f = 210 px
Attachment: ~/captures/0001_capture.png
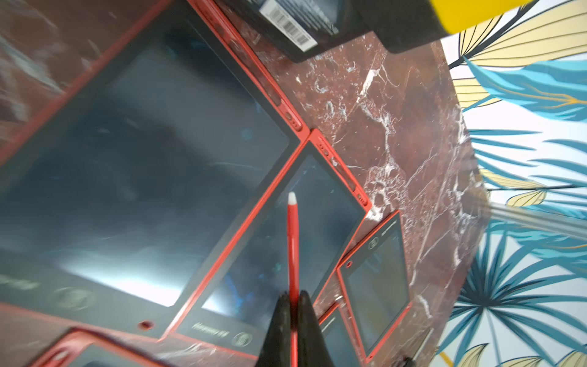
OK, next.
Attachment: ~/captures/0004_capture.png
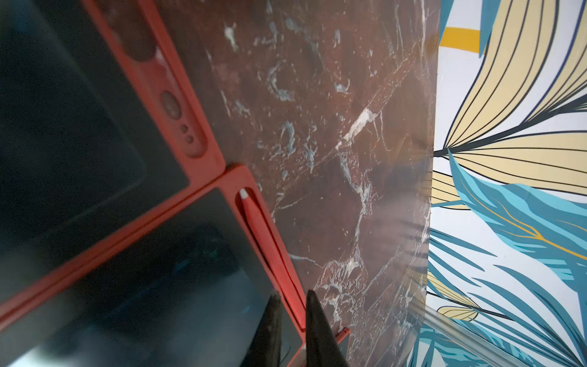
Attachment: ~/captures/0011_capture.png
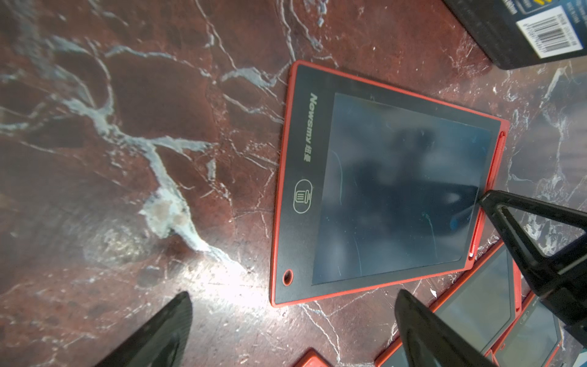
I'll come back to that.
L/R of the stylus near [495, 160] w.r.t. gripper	Right.
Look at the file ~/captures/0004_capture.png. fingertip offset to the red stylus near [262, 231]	Left 1.6 centimeters, then up 1.8 centimeters, then forward 2.2 centimeters.
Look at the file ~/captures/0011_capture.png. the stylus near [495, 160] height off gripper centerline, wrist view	Up 1.6 centimeters.
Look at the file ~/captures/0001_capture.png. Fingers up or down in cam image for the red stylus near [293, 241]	Up.
